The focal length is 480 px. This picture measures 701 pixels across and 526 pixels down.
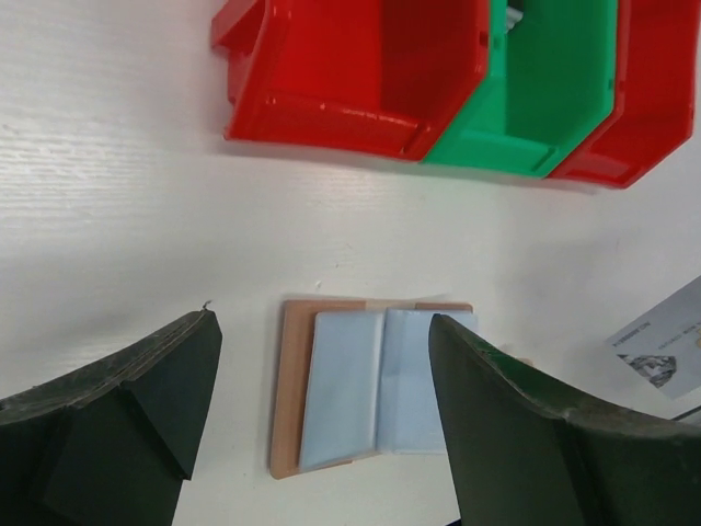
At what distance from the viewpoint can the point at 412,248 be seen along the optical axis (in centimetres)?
32.7

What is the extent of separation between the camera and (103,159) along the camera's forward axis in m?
0.216

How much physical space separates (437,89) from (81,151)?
18.4cm

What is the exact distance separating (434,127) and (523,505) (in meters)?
0.226

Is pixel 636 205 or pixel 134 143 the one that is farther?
pixel 636 205

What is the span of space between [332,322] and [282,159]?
10.1 cm

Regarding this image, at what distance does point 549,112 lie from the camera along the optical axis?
34.1cm

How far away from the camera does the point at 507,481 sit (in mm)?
81

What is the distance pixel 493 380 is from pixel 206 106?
20.9cm

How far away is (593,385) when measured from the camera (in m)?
0.470

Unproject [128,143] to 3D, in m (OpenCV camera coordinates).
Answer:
(-0.105, -0.057, 0.222)

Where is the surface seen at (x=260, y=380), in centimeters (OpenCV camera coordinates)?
(-5.2, 6.7, 26.9)

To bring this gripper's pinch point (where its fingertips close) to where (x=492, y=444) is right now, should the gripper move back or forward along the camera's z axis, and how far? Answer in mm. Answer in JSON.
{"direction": "back", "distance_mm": 60}

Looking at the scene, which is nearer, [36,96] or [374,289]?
[36,96]

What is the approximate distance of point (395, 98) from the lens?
0.294 meters

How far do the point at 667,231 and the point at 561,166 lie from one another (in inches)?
11.08

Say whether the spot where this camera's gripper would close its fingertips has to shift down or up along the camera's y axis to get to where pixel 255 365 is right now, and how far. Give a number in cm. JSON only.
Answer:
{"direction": "down", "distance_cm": 4.0}

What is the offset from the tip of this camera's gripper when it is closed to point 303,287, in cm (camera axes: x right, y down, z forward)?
(-1.9, -0.4, 13.2)

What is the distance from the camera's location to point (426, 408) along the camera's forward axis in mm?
336

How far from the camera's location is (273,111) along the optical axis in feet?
0.718

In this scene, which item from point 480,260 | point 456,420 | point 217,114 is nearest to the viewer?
point 456,420

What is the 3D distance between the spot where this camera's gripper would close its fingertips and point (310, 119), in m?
0.123

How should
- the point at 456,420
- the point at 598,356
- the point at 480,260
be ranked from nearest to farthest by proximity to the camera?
1. the point at 456,420
2. the point at 480,260
3. the point at 598,356

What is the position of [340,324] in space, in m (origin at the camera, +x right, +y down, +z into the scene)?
(-0.007, 0.038, 0.294)

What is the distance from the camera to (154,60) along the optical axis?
226 millimetres

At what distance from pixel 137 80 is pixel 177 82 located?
19 millimetres

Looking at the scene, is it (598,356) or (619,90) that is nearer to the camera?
(619,90)
